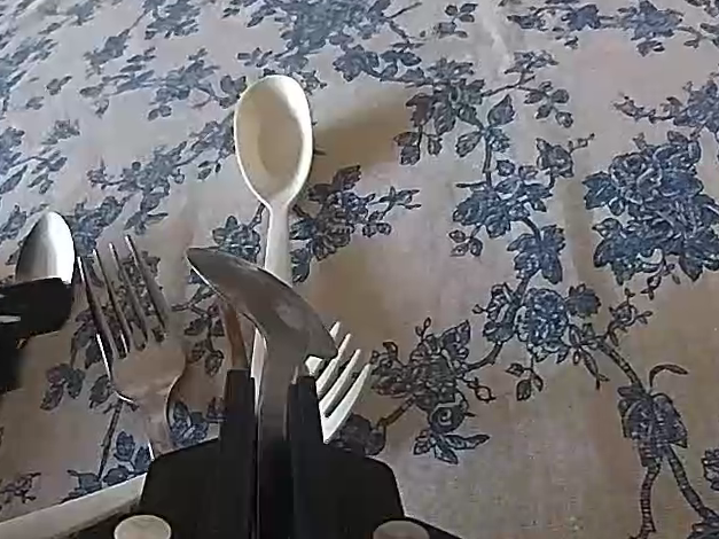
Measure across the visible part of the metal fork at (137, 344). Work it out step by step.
Actual span ≈ 2.5 cm
Edges: (103, 357), (172, 332)
Apparent span = √((172 − 103)² + (357 − 332)²) = 73 px
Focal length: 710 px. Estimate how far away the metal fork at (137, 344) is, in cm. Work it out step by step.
Depth = focal length × actual span / apparent span = 710 × 2.5 / 73 = 24.3 cm
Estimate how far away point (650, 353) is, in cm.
17.6
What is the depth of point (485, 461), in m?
0.171
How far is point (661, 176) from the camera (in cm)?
22.0
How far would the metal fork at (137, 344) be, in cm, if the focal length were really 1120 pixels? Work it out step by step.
Depth = focal length × actual span / apparent span = 1120 × 2.5 / 73 = 38.4 cm
